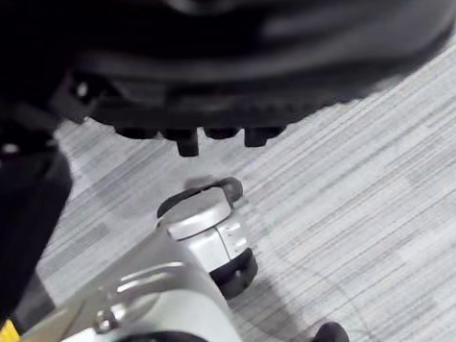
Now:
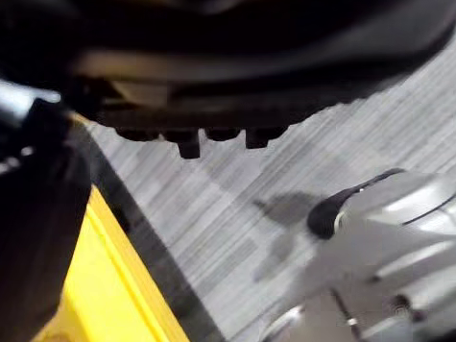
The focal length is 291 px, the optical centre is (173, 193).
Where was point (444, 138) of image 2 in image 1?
[257, 158]
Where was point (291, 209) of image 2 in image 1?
[145, 200]
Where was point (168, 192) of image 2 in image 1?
hidden
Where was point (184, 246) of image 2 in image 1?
hidden
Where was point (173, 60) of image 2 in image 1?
moved
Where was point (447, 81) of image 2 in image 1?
hidden
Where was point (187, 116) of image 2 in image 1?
on the gripper
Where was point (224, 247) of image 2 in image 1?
[77, 229]
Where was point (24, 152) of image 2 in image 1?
on the gripper
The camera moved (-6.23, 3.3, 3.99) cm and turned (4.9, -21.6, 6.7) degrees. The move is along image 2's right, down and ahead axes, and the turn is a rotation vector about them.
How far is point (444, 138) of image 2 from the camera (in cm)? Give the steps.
Match in image 1: (257, 158)
Lens distortion: small
With the camera's turn undone = (257, 158) rotated by (-4.9, 21.6, -6.7) degrees = (391, 160)
Shift in x = 391 - 444 = -53 px
Pixels from centre = 391 - 173 = 218 px
Depth = (focal length · move right - pixels from centre · move ahead) / shift = (291 · (-6.23) - 218 · 3.99) / (-53) = (-1812.93 - 869.82) / (-53) = -2682.75 / (-53) = 50.6 cm
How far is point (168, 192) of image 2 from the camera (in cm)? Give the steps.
Match in image 1: hidden, so can't triangulate
Estimated depth ≈ 77.3 cm
